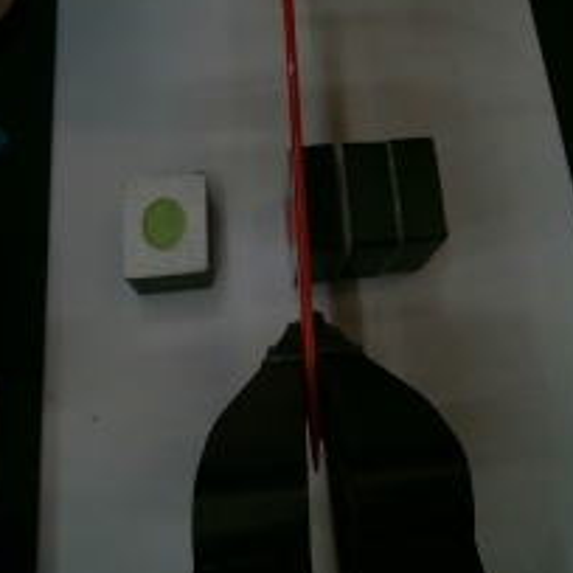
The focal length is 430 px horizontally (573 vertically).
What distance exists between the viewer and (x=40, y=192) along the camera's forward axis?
0.680 ft

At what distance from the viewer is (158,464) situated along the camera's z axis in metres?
0.19

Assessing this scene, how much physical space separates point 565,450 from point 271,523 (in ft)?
0.60

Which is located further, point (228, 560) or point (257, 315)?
point (257, 315)

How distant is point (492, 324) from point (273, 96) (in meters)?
0.14

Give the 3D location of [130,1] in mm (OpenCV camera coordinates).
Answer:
(-82, -112, 227)

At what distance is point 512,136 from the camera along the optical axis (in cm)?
22.2

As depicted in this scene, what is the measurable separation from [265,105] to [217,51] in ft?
0.11

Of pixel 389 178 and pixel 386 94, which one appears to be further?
pixel 386 94

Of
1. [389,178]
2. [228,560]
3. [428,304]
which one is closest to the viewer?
[228,560]

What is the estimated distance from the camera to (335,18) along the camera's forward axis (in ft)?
0.76

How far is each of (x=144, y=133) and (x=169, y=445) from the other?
0.11m

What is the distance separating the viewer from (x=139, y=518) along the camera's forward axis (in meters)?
0.18

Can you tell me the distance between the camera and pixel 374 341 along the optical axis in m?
0.20

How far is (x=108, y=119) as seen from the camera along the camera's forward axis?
21.5 cm

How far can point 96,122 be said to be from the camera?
214 mm

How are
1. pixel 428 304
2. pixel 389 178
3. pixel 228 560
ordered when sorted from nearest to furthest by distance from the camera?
pixel 228 560 → pixel 389 178 → pixel 428 304

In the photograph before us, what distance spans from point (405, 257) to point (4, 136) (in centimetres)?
19.6

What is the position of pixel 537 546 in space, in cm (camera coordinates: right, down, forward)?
(11.1, 8.6, 18.6)

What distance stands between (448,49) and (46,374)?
9.17 inches

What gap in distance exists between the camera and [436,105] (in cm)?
22.3

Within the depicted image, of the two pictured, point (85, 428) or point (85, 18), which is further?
point (85, 18)

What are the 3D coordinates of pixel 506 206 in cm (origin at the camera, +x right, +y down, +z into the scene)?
(11.1, -3.0, 21.5)
